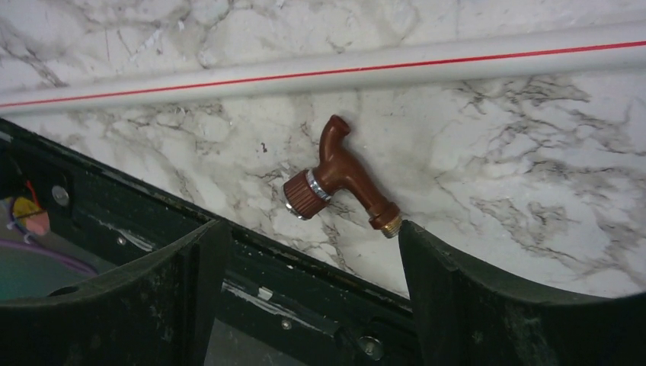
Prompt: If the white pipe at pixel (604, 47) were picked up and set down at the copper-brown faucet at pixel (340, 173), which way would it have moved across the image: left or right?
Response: Left

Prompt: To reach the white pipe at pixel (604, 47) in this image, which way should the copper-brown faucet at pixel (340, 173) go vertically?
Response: Up

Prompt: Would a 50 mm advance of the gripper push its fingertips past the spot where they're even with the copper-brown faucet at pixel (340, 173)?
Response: Nope

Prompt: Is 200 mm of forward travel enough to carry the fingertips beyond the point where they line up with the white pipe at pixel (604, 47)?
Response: Yep

